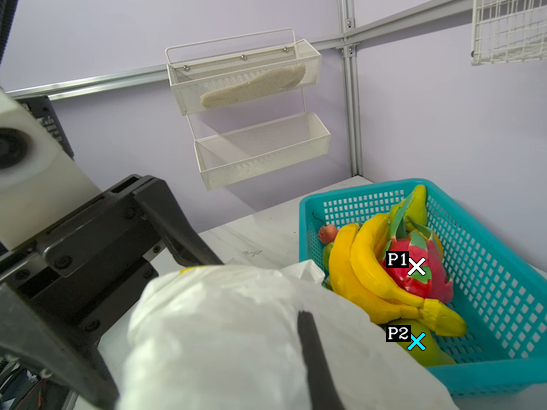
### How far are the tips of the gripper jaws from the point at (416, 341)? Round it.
24 cm.

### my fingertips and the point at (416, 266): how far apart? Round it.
28 cm.

